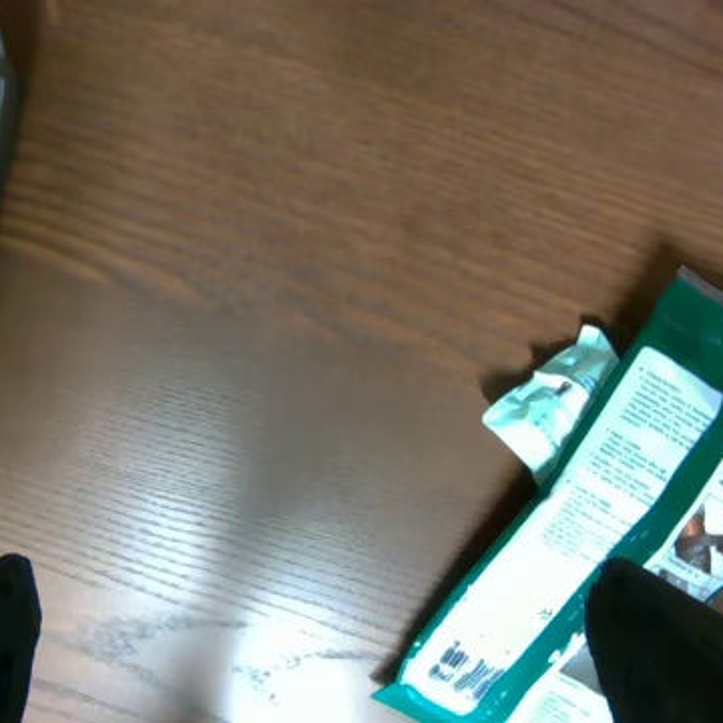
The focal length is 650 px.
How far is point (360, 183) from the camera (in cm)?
36.2
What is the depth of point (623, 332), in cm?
37.7
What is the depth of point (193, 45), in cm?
34.9
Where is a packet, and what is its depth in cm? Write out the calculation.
Position in the image: (533, 418)
Opposite edges: (512, 448), (613, 354)
Apparent size = sqrt((613 - 512)**2 + (448 - 354)**2) = 138 px
Actual size ~ 7.6 cm
Depth = focal length * actual size / apparent size = 650 * 7.6 / 138 = 35.8 cm
